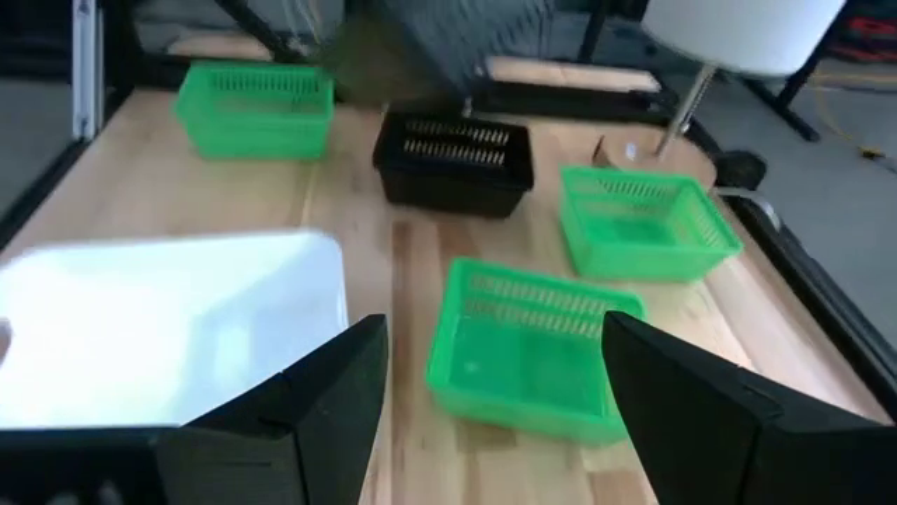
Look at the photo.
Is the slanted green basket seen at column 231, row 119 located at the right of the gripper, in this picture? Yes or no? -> no
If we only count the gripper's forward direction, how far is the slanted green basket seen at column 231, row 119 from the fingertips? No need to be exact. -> 37cm
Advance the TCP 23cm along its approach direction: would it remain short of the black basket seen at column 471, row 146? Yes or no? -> yes
